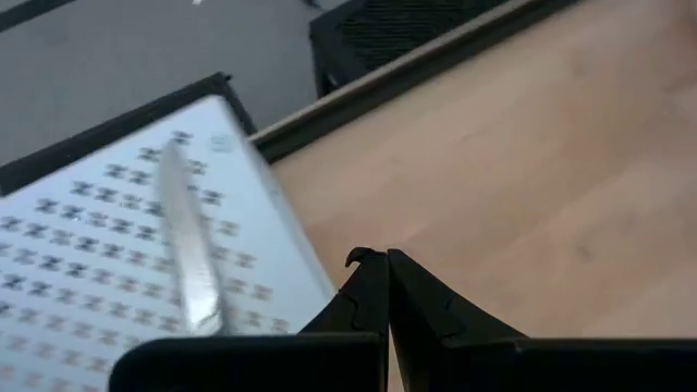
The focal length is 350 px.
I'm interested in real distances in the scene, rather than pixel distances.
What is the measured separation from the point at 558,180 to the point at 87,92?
1.437m

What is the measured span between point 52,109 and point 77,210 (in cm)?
139.3

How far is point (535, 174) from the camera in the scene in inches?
11.90

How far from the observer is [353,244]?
0.286 m

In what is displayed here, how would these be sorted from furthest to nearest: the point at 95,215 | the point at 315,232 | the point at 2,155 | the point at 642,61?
the point at 2,155 > the point at 642,61 > the point at 315,232 > the point at 95,215

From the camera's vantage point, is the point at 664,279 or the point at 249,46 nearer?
the point at 664,279

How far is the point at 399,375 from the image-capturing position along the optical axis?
271mm

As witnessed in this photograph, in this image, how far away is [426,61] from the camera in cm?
30.0

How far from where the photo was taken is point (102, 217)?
14.7cm

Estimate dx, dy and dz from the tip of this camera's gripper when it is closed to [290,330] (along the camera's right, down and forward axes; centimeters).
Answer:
(-3.5, 3.4, 3.4)

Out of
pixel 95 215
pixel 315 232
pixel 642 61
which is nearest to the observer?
pixel 95 215

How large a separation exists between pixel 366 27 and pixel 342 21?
0.046 meters

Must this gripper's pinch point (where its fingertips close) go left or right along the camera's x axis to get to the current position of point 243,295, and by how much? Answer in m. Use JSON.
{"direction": "left", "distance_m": 0.055}

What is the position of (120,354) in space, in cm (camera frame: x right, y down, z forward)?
(-9.2, 6.2, 13.9)

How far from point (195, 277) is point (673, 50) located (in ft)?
1.448

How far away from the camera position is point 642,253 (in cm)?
29.5

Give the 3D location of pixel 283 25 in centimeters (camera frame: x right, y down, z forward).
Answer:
(-24.1, -61.9, 124.9)

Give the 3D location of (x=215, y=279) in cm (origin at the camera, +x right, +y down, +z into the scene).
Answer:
(-5.6, 3.3, 14.5)

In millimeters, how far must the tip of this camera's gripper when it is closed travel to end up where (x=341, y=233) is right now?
179

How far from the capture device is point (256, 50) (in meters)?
1.230

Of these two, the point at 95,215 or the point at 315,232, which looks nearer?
the point at 95,215

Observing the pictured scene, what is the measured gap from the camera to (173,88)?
120.4 centimetres

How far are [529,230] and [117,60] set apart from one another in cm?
142.2

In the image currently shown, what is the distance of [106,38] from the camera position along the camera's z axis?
1.221 m

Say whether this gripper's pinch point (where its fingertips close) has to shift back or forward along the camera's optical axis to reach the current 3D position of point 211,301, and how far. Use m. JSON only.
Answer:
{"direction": "forward", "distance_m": 0.034}
